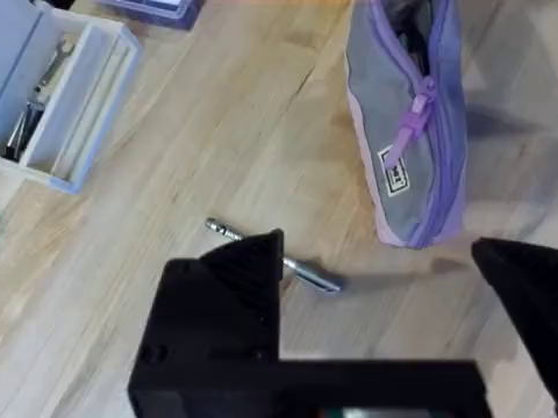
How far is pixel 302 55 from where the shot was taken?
0.438 meters

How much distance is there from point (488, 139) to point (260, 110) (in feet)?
0.711

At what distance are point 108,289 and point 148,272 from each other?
44mm

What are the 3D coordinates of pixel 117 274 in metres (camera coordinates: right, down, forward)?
(-0.159, 0.065, 0.421)

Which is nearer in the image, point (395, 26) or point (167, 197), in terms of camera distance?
point (395, 26)

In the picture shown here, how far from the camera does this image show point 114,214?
0.439 m

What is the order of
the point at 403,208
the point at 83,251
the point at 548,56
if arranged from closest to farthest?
1. the point at 403,208
2. the point at 548,56
3. the point at 83,251

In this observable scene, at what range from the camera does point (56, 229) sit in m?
0.449

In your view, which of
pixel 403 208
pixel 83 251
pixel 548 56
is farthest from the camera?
pixel 83 251

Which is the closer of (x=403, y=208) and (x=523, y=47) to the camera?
(x=403, y=208)

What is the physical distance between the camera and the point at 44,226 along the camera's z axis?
45.3cm

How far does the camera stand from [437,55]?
319 mm

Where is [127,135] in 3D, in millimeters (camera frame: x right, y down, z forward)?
(-163, -79, 459)

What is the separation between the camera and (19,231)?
0.458 meters

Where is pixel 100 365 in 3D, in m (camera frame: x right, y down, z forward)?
(-0.169, 0.148, 0.401)

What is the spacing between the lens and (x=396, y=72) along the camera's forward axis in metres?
0.313

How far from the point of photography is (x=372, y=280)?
1.210 ft

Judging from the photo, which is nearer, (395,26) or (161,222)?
(395,26)

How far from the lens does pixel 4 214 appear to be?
468 millimetres

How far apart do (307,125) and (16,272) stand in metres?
0.339

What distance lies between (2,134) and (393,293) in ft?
1.453

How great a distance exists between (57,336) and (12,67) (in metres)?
0.286

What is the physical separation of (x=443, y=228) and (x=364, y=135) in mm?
106
